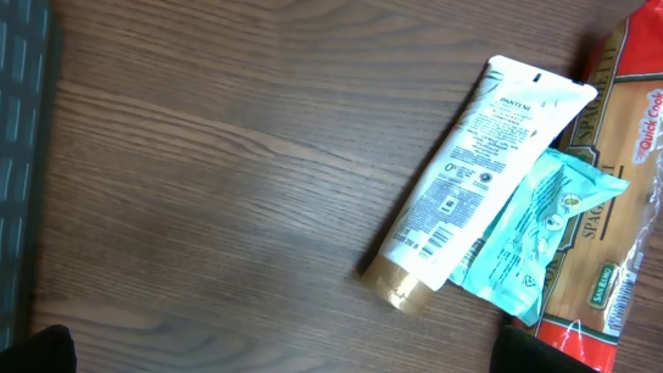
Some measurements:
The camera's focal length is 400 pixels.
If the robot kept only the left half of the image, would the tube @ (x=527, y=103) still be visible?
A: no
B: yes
A
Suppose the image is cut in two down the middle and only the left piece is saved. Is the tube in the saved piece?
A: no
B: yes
A
